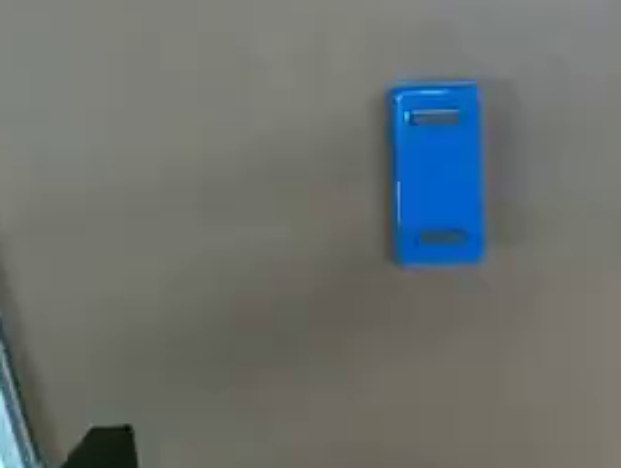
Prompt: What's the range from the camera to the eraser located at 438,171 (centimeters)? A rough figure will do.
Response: 53 centimeters

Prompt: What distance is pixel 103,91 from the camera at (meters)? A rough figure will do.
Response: 0.59 meters

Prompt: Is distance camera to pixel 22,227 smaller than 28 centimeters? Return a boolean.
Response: false

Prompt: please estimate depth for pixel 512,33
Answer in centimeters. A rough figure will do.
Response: 54 centimeters

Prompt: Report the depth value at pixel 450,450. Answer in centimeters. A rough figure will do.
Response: 61 centimeters

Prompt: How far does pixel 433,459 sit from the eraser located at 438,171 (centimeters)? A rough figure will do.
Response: 20 centimeters

